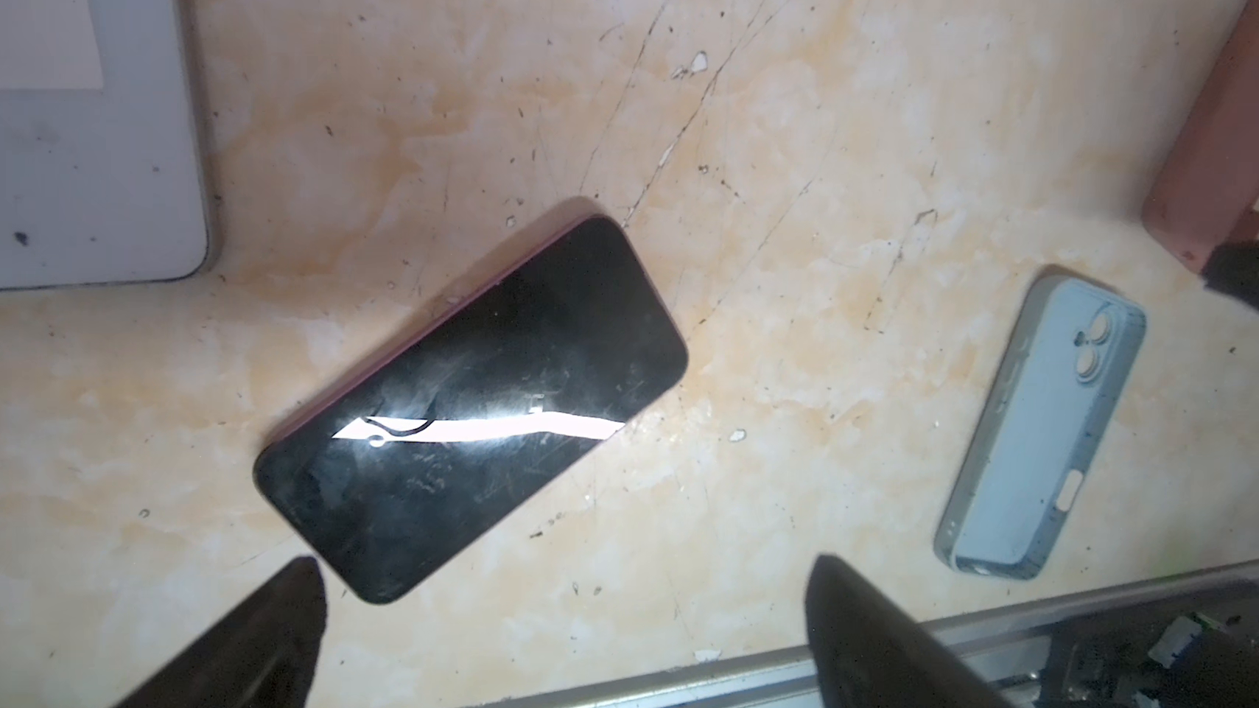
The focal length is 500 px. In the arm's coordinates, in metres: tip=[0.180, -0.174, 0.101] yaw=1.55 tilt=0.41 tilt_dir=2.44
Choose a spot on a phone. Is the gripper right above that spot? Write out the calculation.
Phone: pixel (414, 458)
Going straight down, the gripper lands at: (495, 420)
Offset right in the image ≈ -0.029 m
Offset up in the image ≈ -0.012 m
Image right, in the arm's axes = (cos(yaw), sin(yaw)) = (cos(1.55), sin(1.55)) = (0.021, 1.000)
Image up, in the arm's axes = (-sin(yaw), cos(yaw)) = (-1.000, 0.021)
Move = offset right * image right + offset up * image up = -0.029 * (0.021, 1.000) + (-0.012) * (-1.000, 0.021) = (0.011, -0.029) m
Target = tip + move = (0.180, -0.174) + (0.011, -0.029) = (0.191, -0.203) m
Length of the move = sqrt(0.011^2 + (-0.029)^2) = 0.031 m
Lined up (within 0.02 m)? 0.031 >= 0.02, so no
